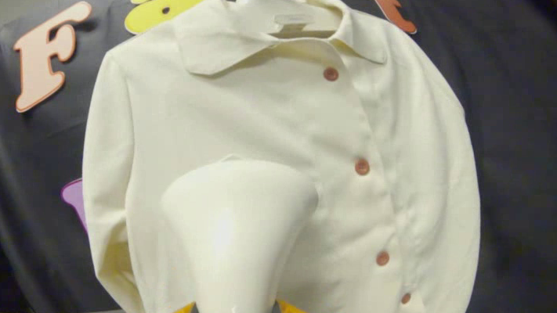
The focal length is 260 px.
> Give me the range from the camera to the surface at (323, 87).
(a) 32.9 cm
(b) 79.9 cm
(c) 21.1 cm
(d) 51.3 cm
(c)
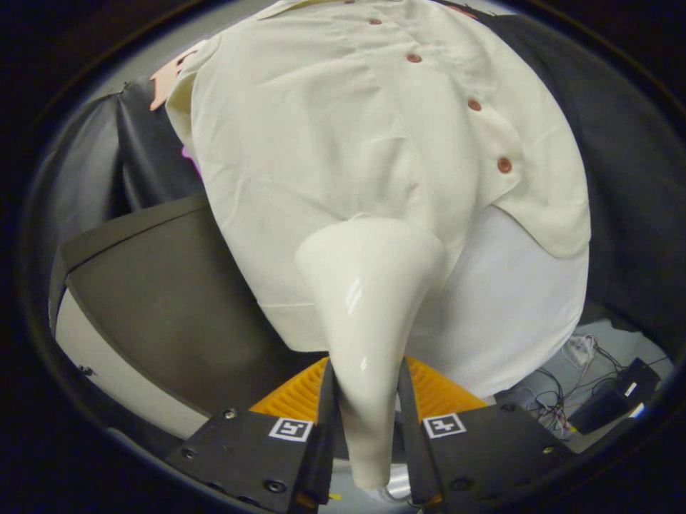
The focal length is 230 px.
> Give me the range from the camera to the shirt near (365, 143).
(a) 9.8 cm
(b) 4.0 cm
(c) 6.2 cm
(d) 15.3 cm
(d)
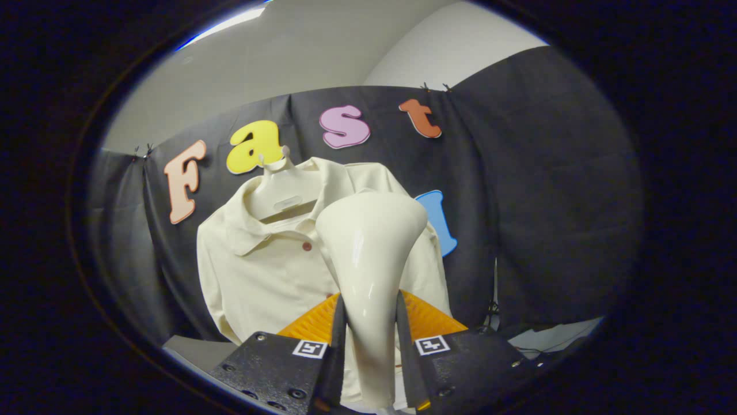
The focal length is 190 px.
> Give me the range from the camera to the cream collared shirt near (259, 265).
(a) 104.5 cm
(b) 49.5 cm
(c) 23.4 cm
(c)
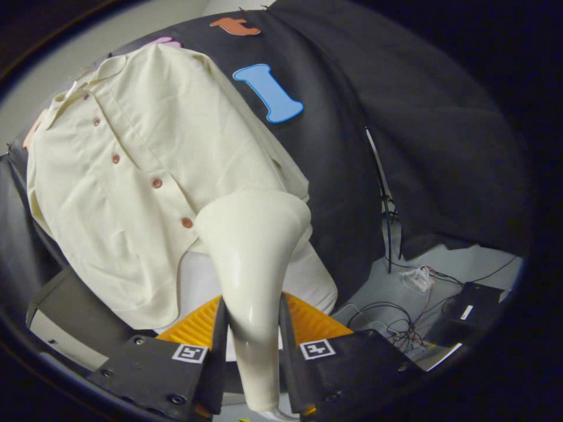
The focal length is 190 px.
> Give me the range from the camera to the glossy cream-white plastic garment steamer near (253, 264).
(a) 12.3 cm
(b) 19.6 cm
(a)
